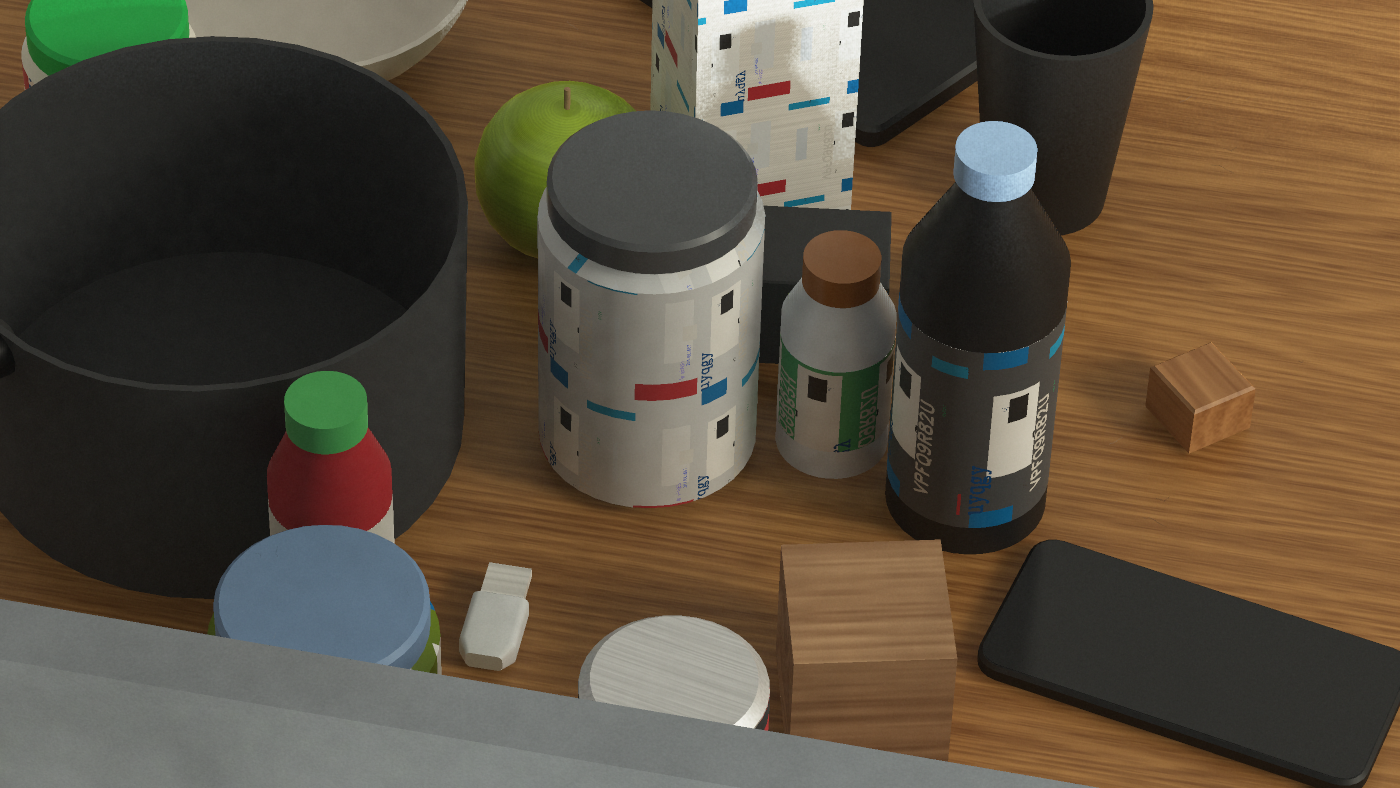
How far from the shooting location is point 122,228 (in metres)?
1.892

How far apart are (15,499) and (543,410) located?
207 mm

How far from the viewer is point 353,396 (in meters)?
1.688

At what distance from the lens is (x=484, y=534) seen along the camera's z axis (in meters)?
1.811

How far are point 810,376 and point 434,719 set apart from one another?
641mm

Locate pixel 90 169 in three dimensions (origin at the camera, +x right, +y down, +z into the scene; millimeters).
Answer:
(-244, -90, 1863)

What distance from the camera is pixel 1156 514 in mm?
1827

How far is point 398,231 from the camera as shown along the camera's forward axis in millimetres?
1869

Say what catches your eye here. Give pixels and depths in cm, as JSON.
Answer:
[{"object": "block", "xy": [1200, 397], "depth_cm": 183.9}, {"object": "jar", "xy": [649, 309], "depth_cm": 173.9}]

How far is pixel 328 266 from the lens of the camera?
1.911 meters

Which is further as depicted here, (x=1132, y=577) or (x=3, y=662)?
(x=1132, y=577)

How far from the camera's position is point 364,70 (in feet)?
6.003

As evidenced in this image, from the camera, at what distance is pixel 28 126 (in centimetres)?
182.4

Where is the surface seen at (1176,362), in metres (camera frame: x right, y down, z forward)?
(0.190, -0.013, 1.853)

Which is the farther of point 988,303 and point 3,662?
point 988,303

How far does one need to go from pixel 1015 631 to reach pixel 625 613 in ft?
0.490

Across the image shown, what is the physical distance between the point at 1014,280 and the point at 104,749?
595mm

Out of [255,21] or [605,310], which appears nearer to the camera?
[605,310]
